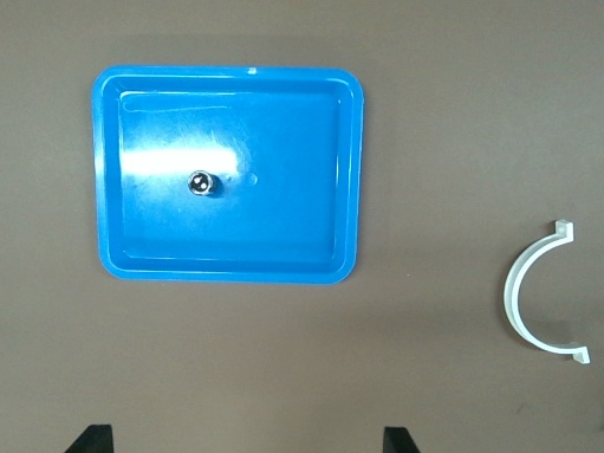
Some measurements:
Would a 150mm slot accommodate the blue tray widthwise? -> No
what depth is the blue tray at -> 597mm from the camera.
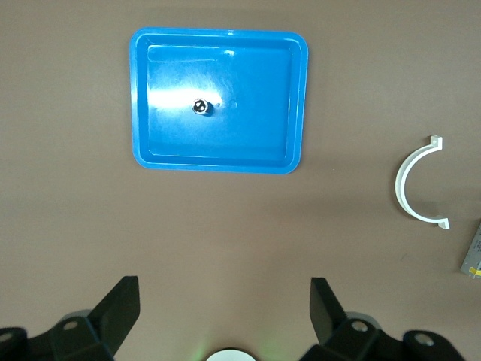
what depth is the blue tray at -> 578mm from the camera.
